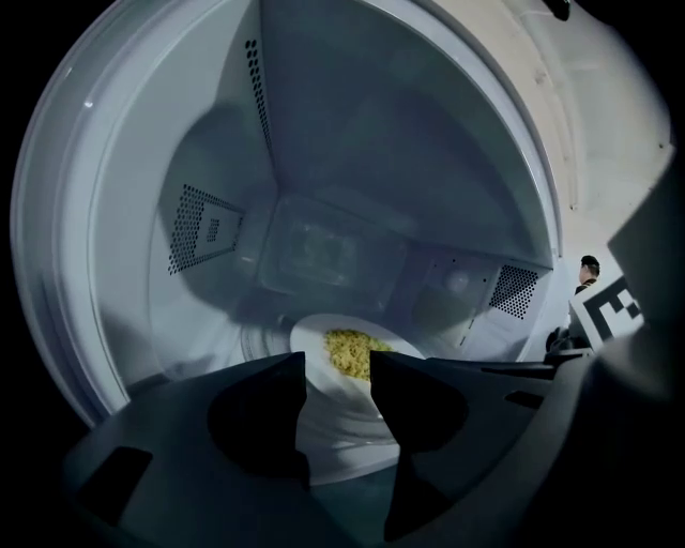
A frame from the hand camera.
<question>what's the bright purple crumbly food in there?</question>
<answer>the crumbly food is yellow, not purple.</answer>
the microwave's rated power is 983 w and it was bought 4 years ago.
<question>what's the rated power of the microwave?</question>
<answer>983 w</answer>
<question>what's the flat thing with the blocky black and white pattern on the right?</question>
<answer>a fiducial marker</answer>
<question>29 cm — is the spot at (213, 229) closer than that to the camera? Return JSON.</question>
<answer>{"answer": true}</answer>
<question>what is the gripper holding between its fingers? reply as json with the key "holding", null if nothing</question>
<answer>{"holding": null}</answer>
